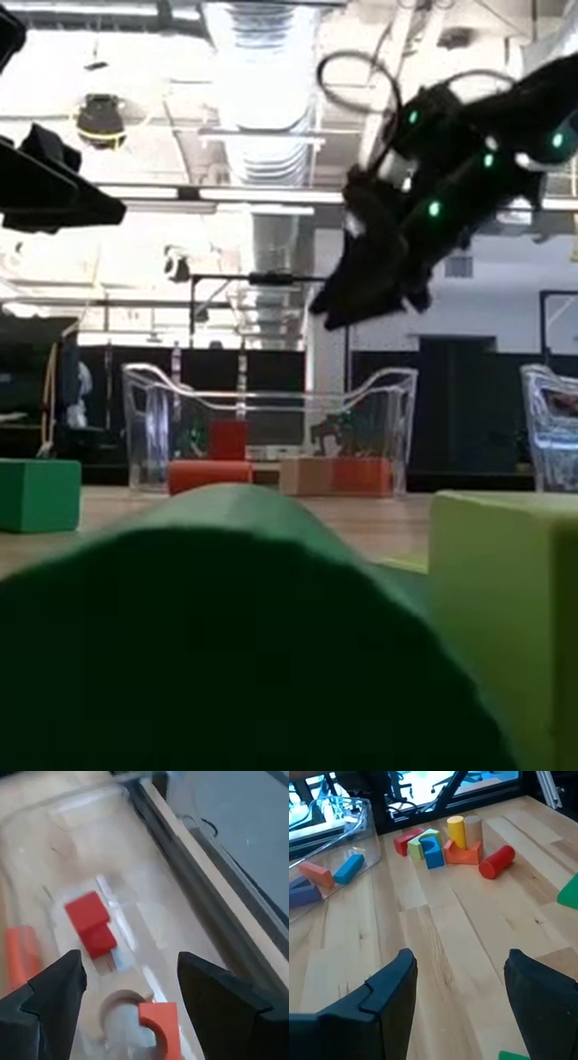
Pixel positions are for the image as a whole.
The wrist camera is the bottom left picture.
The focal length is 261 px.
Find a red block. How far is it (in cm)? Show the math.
Pixel: (91, 924)
Endpoints: (78, 933), (110, 917)
Apparent span = √((110 − 78)² + (933 − 917)²) = 36 px
Actual span ≈ 2.9 cm
Depth = focal length × actual span / apparent span = 261 × 2.9 / 36 = 21.0 cm
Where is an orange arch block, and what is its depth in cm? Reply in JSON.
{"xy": [162, 1021], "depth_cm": 18.0}
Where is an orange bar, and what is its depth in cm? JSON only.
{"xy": [21, 956], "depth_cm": 24.1}
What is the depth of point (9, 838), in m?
0.363
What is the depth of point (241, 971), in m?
0.227
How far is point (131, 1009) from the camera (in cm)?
22.6
